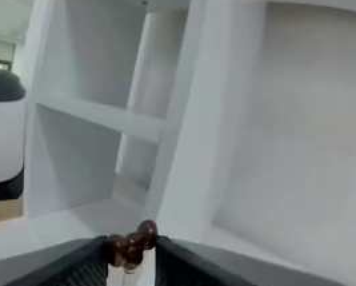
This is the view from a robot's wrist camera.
> What distance is the surface at (104, 219) from the camera at? In centimetres, please. No need to be exact. Tell me briefly.
40cm.
> Tell me the distance between the surface at (249, 51) and the surface at (66, 211). In centimetres, please. No need to be exact. Answer in a sentence.
My estimate is 45cm.
> The surface at (187, 166) is how far from the camera? In centimetres, please. No need to be exact. Tell me briefly.
Depth: 18cm.
> Estimate depth: the surface at (66, 211). In centimetres, please. No need to be exact. Answer in a sentence.
The camera is 38cm from the surface at (66, 211).
> The surface at (32, 144) further away than the surface at (202, 171)? (Y/N)
Y
> Of the two, the surface at (0, 36) and the surface at (249, 51), which one is farther back? Tell me briefly.
Looks like the surface at (0, 36).
